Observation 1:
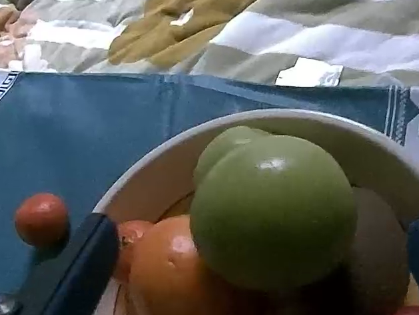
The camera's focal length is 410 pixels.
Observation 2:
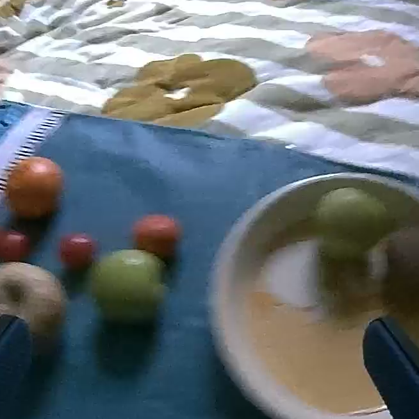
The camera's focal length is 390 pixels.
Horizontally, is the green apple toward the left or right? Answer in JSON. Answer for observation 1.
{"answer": "right"}
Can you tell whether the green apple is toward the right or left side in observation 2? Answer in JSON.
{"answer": "left"}
